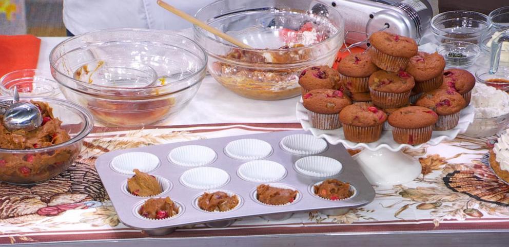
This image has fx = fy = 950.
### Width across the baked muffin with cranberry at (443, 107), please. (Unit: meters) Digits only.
0.06

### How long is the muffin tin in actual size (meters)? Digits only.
0.38

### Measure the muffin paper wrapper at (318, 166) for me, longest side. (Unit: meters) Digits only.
0.07

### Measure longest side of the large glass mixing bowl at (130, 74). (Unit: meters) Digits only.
0.27

